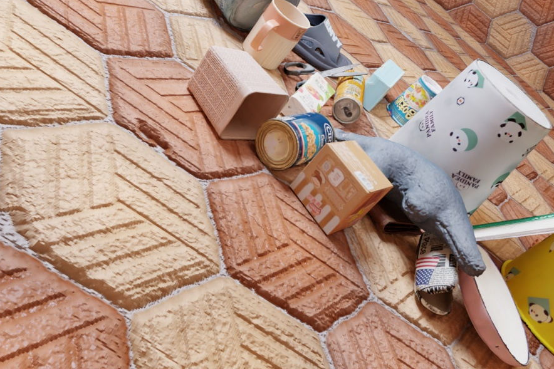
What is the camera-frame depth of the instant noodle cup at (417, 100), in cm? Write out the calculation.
Opposite edges: (392, 118), (434, 80)
Physical span across the view ≈ 13.0 cm
Span in the image = sqrt((434 - 392)^2 + (118 - 80)^2) = 57 px
Focal length ≈ 580 px
Distance from the camera = focal length * physical span / span in the image = 580 * 13.0 / 57 = 132.3 cm
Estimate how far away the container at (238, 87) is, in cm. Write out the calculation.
Opposite edges: (208, 48), (277, 115)
Physical span across the view ≈ 13.8 cm
Span in the image = sqrt((277 - 208)^2 + (115 - 48)^2) = 96 px
Distance from the camera = focal length * physical span / span in the image = 580 * 13.8 / 96 = 83.4 cm
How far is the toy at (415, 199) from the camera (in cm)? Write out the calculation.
Opposite edges: (338, 128), (483, 272)
Physical span across the view ≈ 31.6 cm
Span in the image = sqrt((483 - 338)^2 + (272 - 128)^2) = 204 px
Distance from the camera = focal length * physical span / span in the image = 580 * 31.6 / 204 = 89.8 cm
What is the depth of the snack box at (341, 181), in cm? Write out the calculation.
Opposite edges: (308, 211), (370, 158)
Physical span across the view ≈ 11.7 cm
Span in the image = sqrt((370 - 308)^2 + (211 - 158)^2) = 82 px
Distance from the camera = focal length * physical span / span in the image = 580 * 11.7 / 82 = 82.8 cm
